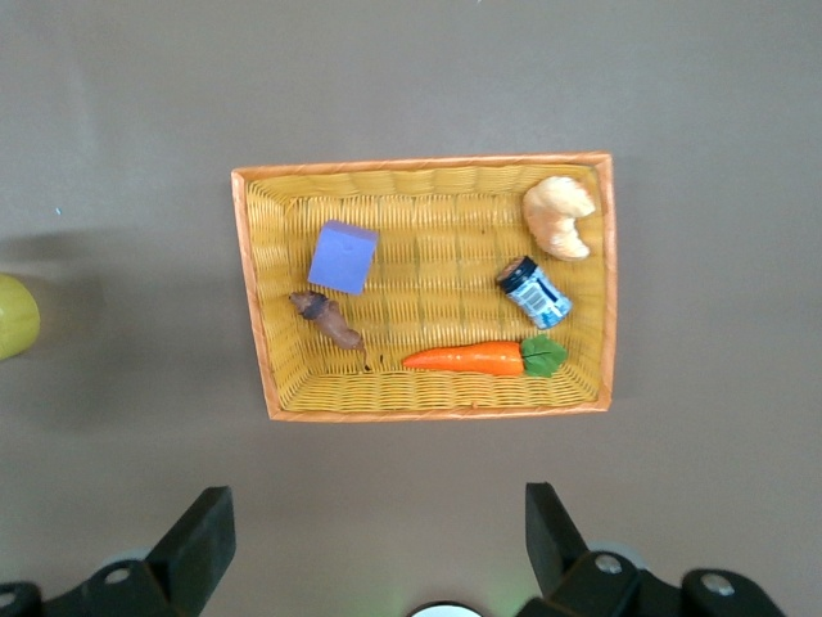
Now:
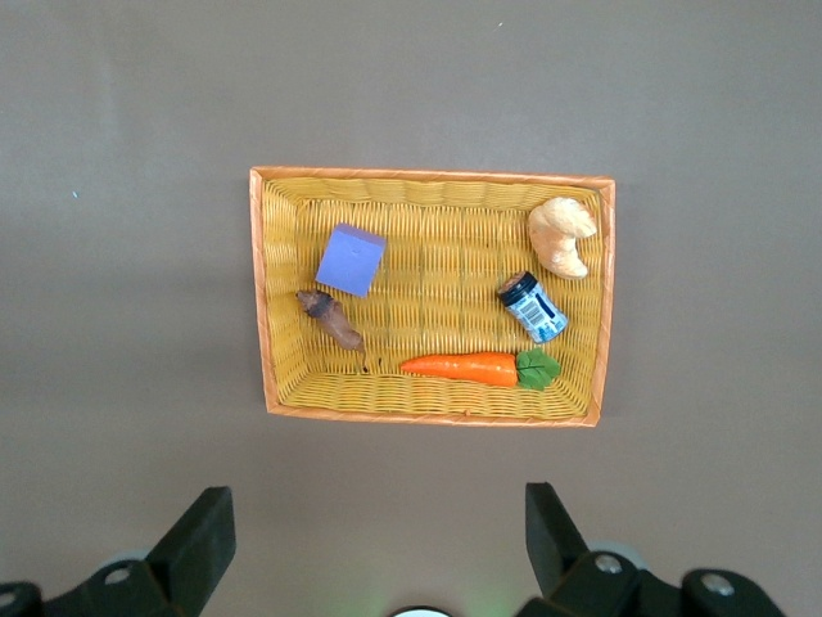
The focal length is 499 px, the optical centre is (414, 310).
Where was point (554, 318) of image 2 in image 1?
[557, 302]
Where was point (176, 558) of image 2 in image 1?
on the gripper
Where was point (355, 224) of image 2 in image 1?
[345, 220]
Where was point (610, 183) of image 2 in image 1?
[606, 157]
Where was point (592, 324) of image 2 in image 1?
[597, 306]
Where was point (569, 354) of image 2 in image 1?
[575, 338]
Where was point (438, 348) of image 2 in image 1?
[440, 341]
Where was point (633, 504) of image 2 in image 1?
[652, 486]
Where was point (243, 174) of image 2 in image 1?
[226, 177]
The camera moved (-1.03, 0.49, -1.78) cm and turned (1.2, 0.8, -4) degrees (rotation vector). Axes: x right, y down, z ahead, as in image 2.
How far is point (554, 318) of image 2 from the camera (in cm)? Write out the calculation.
Match in image 1: (557, 302)
Lens distortion: small
With the camera's turn undone = (557, 302) rotated by (-1.2, -0.8, 4) degrees = (549, 322)
Parallax in x = 549 − 554 = -5 px, too small to triangulate
Estimated depth ≈ 57.5 cm
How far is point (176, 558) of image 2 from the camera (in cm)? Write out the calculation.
Match in image 1: it moves with the camera, so can't triangulate
Estimated depth ≈ 11.4 cm
